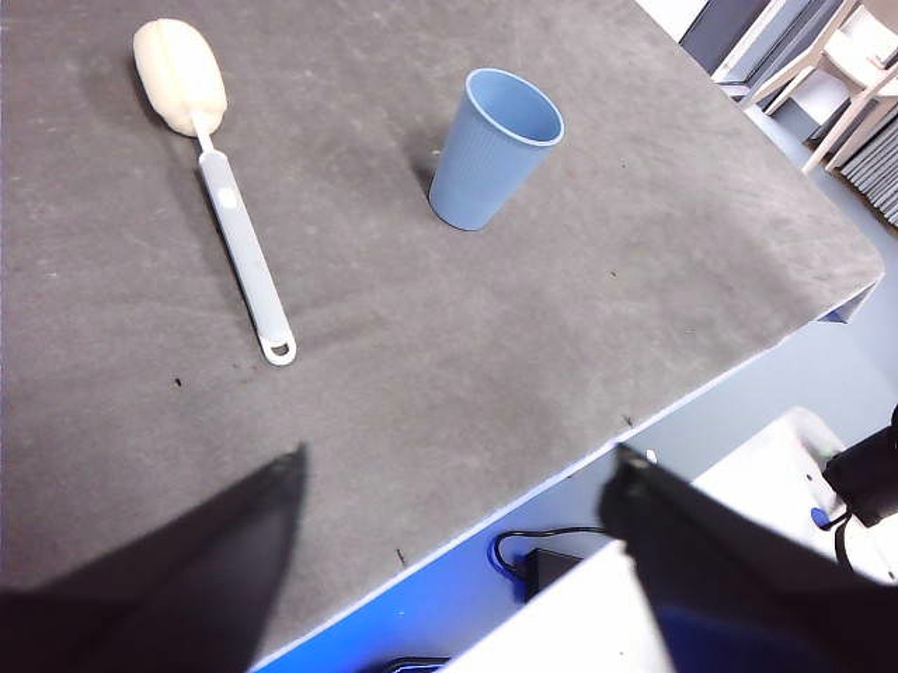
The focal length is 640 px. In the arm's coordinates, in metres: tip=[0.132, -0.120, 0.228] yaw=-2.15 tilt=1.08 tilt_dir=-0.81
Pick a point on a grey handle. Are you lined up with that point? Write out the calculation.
Grey handle: pixel (272, 328)
Where the gripper would land if it went straight down: below the image
Error right in the image ≈ -0.035 m
Error up in the image ≈ 0.189 m
Image right, in the arm's axes = (cos(yaw), sin(yaw)) = (cos(-2.15), sin(-2.15)) = (-0.547, -0.837)
Image up, in the arm's axes = (-sin(yaw), cos(yaw)) = (0.837, -0.547)
Move = error right × image right + error up × image up = -0.035 × (-0.547, -0.837) + 0.189 × (0.837, -0.547) = (0.177, -0.074) m
Target = tip + move = (0.132, -0.120) + (0.177, -0.074) = (0.309, -0.194) m
Length of the move = √(0.177² + (-0.074)²) = 0.192 m
Lined up (within 0.02 m)? 0.192 ≥ 0.02, so no
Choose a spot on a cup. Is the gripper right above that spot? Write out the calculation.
Cup: pixel (522, 111)
Where the gripper would land if it went straight down: below the image
Error right in the image ≈ 0.113 m
Error up in the image ≈ 0.400 m
Image right, in the arm's axes = (cos(yaw), sin(yaw)) = (cos(-2.15), sin(-2.15)) = (-0.547, -0.837)
Image up, in the arm's axes = (-sin(yaw), cos(yaw)) = (0.837, -0.547)
Move = error right × image right + error up × image up = 0.113 × (-0.547, -0.837) + 0.400 × (0.837, -0.547) = (0.273, -0.313) m
Target = tip + move = (0.132, -0.120) + (0.273, -0.313) = (0.405, -0.433) m
Length of the move = √(0.273² + (-0.313)²) = 0.415 m
Lined up (within 0.02 m)? 0.415 ≥ 0.02, so no
